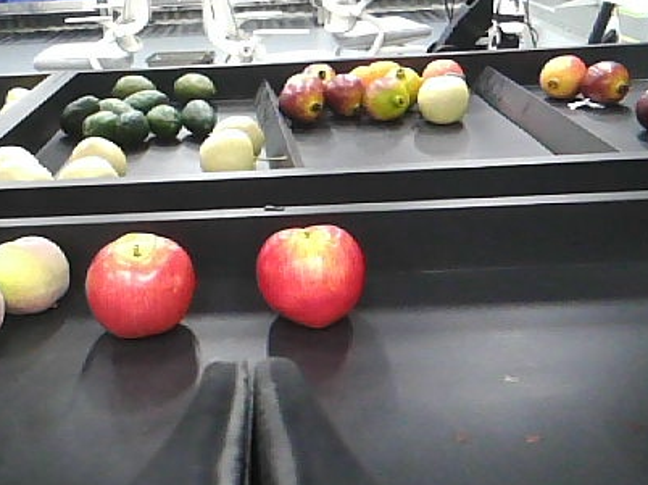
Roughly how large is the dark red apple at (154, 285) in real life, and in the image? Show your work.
Physical size: about 9.7 cm
Edge pixels: (86, 285), (195, 285)
Apparent size = 195 - 86 = 109 px
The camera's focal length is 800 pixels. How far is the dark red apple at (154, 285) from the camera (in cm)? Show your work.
Distance from the camera = focal length * physical size / apparent size = 800 * 9.7 / 109 = 71.2 cm
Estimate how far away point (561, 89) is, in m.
1.406
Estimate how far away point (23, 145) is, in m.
1.230
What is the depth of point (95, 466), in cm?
56.2
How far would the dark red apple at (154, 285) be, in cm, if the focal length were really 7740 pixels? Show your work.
Distance from the camera = focal length * physical size / apparent size = 7740 * 9.7 / 109 = 688.8 cm
